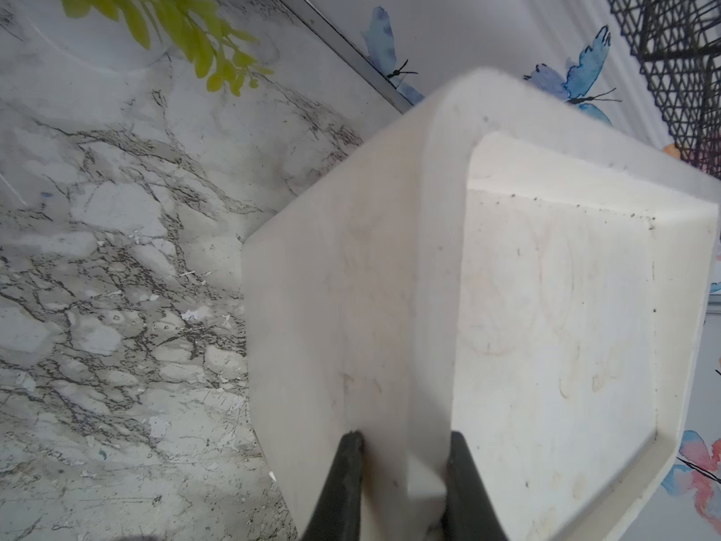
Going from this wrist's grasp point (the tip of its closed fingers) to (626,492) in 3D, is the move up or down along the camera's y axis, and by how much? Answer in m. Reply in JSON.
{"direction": "down", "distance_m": 0.090}

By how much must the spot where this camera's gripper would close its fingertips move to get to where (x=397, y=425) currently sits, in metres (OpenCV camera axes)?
(0.000, -0.016, -0.020)

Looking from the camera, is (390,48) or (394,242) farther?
(390,48)

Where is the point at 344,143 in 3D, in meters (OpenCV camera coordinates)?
(-0.016, -0.140, 0.362)

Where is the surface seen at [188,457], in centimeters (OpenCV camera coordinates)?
(-15.3, 15.8, 28.6)

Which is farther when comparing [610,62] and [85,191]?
[610,62]

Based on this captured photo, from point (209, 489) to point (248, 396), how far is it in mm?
87

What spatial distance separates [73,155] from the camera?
0.835 ft

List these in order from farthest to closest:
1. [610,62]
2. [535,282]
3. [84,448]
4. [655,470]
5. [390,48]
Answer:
[390,48] > [610,62] > [84,448] > [655,470] > [535,282]

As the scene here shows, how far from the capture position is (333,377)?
10.7cm

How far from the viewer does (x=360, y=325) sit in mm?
91

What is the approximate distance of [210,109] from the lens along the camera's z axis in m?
0.297

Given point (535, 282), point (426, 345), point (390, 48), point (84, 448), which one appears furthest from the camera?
point (390, 48)

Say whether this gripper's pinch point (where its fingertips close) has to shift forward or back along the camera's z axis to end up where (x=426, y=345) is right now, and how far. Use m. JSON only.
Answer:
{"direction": "back", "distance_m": 0.023}

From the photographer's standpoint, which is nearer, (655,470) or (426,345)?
(426,345)

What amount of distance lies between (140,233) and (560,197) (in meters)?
0.310

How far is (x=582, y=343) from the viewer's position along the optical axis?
0.167 metres

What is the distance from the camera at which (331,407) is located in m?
0.109

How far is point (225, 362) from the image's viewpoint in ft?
0.987

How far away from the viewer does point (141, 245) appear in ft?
0.894

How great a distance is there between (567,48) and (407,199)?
362 mm

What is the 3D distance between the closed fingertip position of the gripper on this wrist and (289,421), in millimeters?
77

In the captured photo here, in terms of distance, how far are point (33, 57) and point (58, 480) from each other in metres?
0.290

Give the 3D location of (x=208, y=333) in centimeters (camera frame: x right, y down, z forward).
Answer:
(-13.8, 5.5, 29.5)

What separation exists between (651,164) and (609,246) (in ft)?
0.226

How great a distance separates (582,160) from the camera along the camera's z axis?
0.322 feet

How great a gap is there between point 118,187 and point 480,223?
28.5 cm
